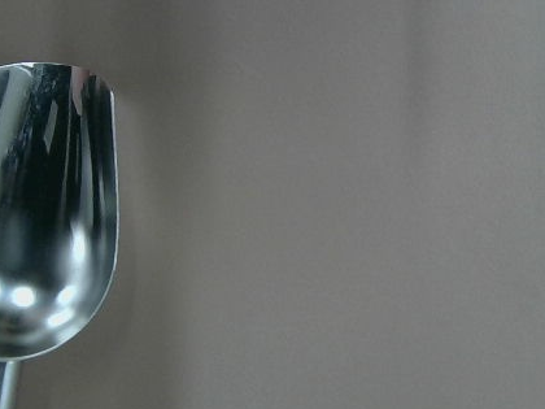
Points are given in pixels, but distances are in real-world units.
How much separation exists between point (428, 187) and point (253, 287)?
11.2 centimetres

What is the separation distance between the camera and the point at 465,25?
322 millimetres

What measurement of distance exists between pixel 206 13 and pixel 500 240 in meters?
0.204

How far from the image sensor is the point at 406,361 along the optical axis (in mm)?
339

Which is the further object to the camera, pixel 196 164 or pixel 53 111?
pixel 196 164

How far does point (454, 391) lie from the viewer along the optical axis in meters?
0.341

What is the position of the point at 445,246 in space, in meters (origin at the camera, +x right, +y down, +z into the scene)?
(0.096, 0.023, 0.333)

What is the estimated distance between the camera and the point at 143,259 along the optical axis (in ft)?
1.093

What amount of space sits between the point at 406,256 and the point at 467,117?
0.275 feet

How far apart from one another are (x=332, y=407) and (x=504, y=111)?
0.190 meters

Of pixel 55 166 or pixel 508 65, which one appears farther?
pixel 508 65

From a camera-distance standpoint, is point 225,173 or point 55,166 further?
point 225,173

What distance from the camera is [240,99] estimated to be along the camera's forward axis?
1.067ft

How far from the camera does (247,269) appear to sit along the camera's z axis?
1.095ft

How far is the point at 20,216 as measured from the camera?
0.298 meters

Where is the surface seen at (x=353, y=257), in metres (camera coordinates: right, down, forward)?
(0.045, 0.029, 0.333)

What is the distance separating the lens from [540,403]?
0.342 meters

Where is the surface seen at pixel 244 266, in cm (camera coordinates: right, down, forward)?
(-1.5, 3.4, 33.4)

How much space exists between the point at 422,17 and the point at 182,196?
0.537ft

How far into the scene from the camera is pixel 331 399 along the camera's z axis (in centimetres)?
34.1

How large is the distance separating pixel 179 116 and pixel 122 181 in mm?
47
